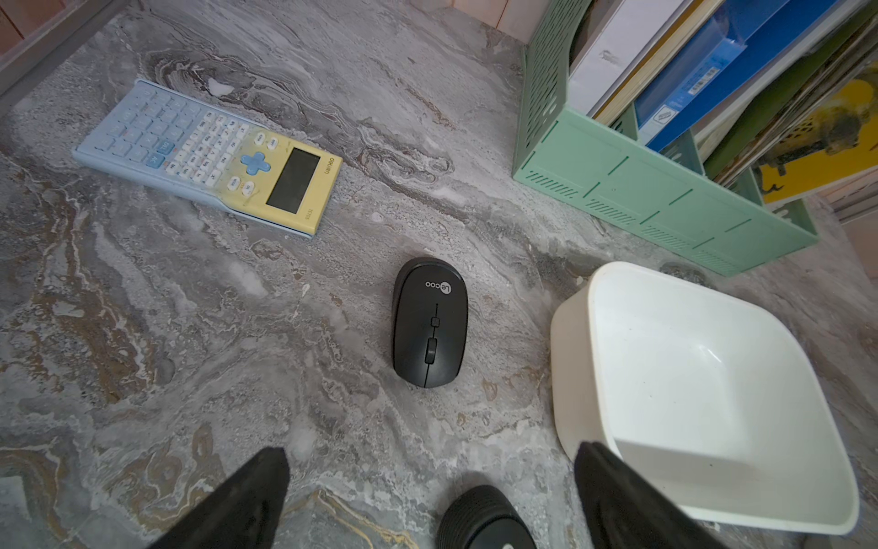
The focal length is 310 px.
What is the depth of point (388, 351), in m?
0.233
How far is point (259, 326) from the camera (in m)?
0.213
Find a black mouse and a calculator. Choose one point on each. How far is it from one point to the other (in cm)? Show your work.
Black mouse: at (431, 305), depth ≈ 22.5 cm
Calculator: at (166, 142), depth ≈ 22.5 cm
Gap in the image plane ≈ 22.4 cm
Depth gap = 22.5 - 22.5 = 0.0 cm
Straight-line distance = √(gap in the image plane² + depth gap²) = √(22.4² + 0.0²) = 22.4 cm
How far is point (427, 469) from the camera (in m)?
0.210
